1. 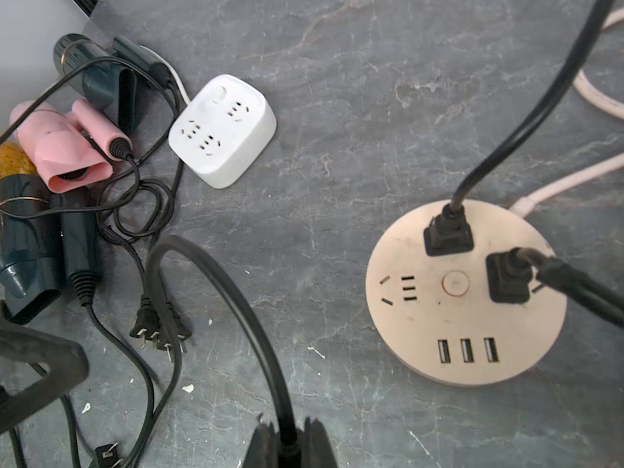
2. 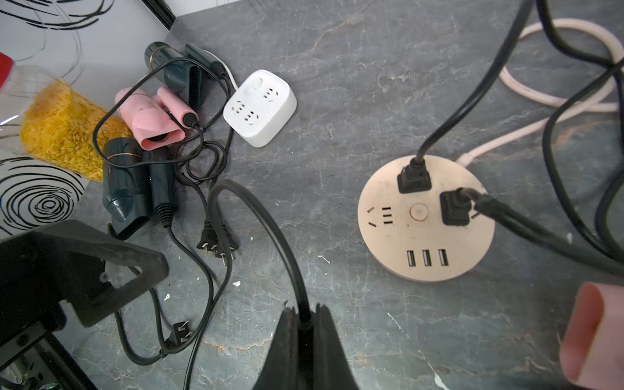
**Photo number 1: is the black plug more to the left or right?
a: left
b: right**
b

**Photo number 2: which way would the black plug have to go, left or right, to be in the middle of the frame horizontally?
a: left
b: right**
a

